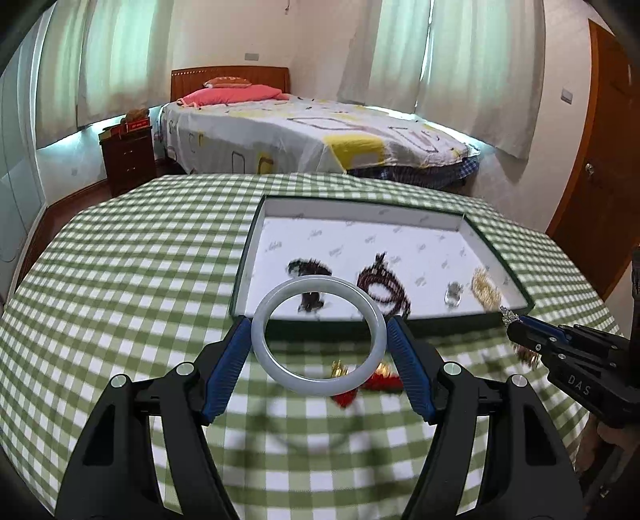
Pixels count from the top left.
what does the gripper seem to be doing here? it seems to be handling a pale ring, maybe sorting jewellery-like items with the tray.
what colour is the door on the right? the door is brown.
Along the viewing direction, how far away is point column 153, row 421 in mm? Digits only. 120
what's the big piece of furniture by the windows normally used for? sleeping on
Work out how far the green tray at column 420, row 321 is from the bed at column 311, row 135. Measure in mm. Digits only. 505
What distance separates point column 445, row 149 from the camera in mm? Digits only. 1083
